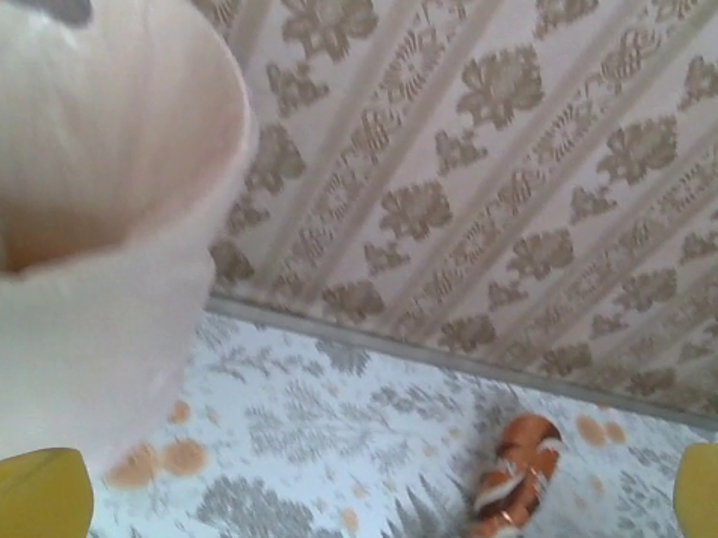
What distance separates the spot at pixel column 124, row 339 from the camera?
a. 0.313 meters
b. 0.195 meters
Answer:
b. 0.195 meters
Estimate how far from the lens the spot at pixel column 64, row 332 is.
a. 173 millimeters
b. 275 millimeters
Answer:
a. 173 millimeters
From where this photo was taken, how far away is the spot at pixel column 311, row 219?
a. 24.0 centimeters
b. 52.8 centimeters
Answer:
b. 52.8 centimeters
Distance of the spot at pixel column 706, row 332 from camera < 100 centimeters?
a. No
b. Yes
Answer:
b. Yes
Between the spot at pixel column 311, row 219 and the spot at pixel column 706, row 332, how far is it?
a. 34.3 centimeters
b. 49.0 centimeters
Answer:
b. 49.0 centimeters
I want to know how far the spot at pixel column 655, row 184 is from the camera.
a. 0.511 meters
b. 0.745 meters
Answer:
a. 0.511 meters
